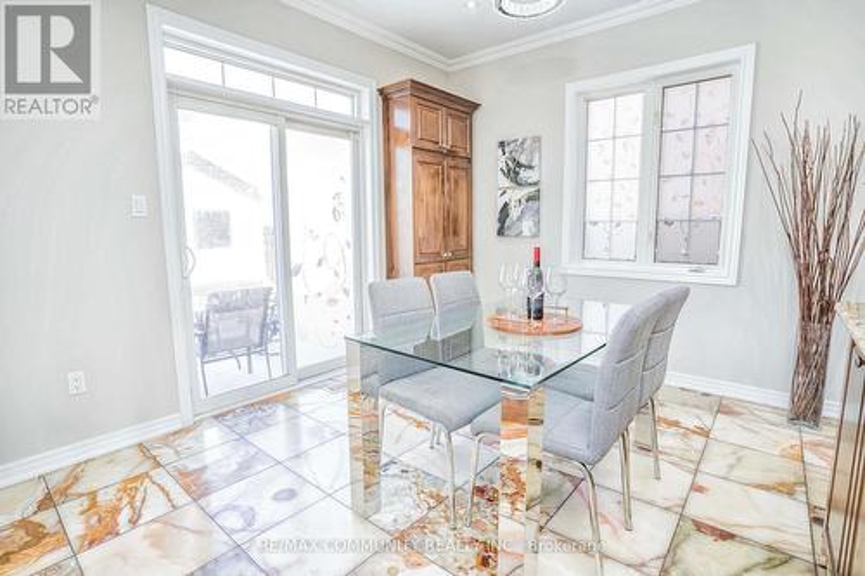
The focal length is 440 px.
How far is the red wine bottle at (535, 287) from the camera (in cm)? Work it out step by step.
Endpoints: (537, 246), (534, 320)
Actual span ~ 35.5 cm
Apparent span = sqrt((537 - 534)**2 + (320 - 246)**2) = 74 px
Depth = focal length * actual span / apparent span = 440 * 35.5 / 74 = 211.1 cm
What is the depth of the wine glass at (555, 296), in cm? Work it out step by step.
Endpoints: (555, 268), (555, 319)
Actual span ~ 26.0 cm
Apparent span = 319 - 268 = 51 px
Depth = focal length * actual span / apparent span = 440 * 26.0 / 51 = 224.3 cm
